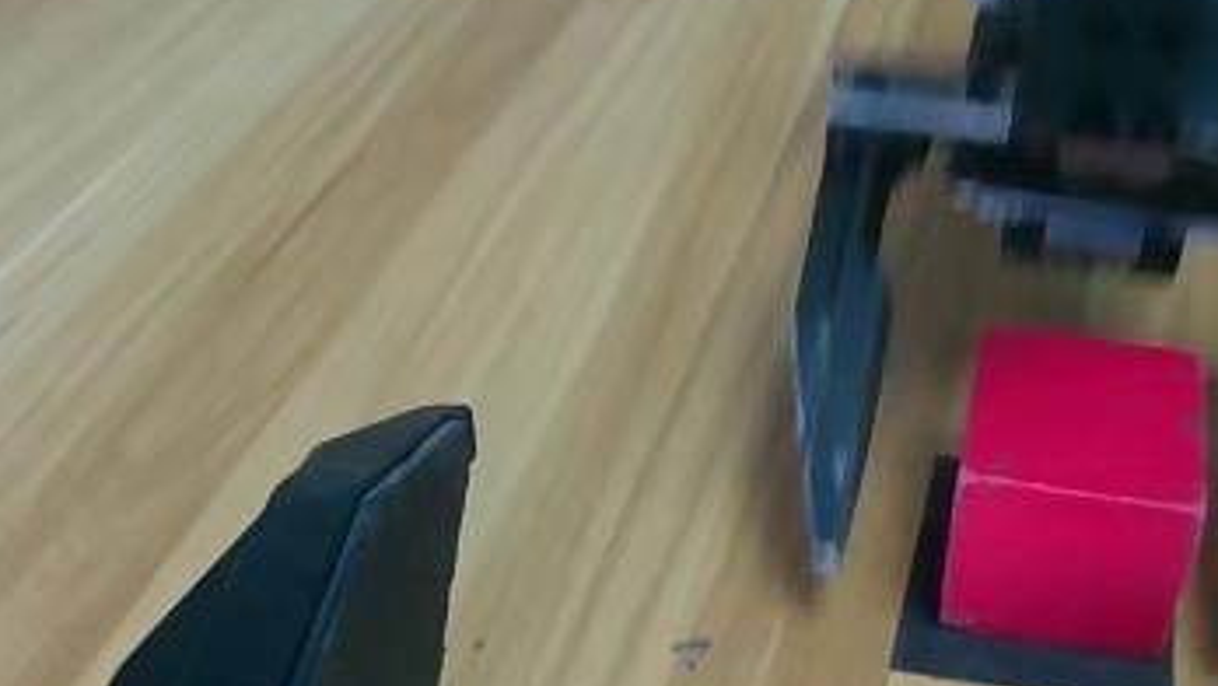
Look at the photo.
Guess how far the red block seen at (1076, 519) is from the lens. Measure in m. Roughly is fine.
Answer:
about 0.22 m
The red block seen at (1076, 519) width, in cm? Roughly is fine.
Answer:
about 4 cm
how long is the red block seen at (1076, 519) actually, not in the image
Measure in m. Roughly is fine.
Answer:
about 0.05 m
